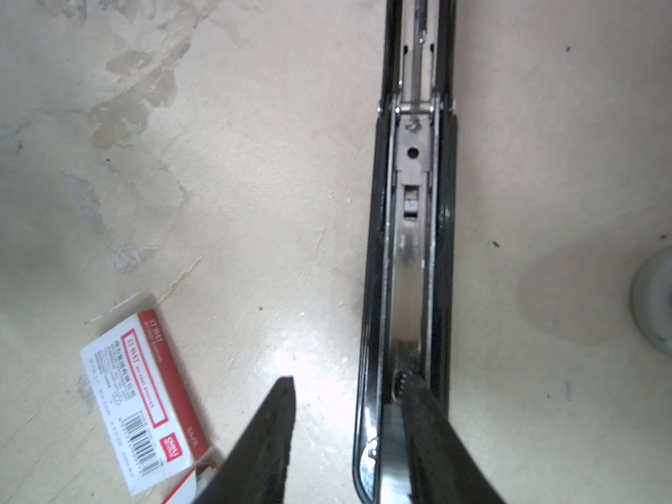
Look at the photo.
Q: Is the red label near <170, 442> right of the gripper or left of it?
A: Left.
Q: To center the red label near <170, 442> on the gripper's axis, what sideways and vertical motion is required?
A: Left by 3.1 inches / down by 2.3 inches.
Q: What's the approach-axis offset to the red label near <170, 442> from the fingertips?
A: About 0.9 inches.
